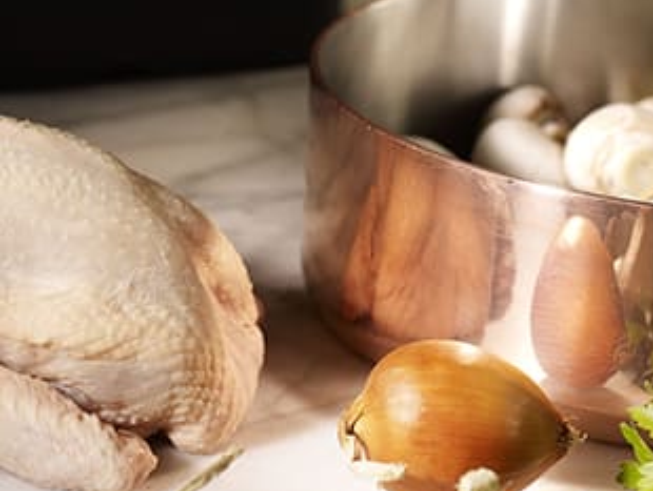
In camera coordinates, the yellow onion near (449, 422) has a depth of 77.5 centimetres.
